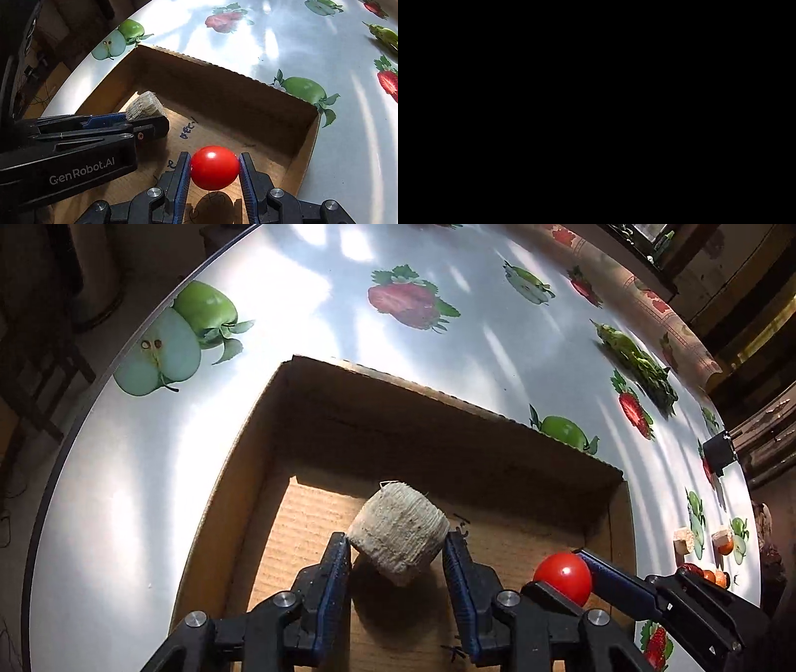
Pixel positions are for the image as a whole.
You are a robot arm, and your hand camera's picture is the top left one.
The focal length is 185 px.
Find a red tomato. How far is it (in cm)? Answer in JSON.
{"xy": [215, 168], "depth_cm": 10.6}
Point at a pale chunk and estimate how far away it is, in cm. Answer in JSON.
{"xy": [145, 106], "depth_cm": 14.8}
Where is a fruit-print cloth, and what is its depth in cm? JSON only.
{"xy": [291, 37], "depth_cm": 22.2}
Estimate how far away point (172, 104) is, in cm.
18.5
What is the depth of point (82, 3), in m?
1.198
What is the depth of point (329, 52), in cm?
20.0
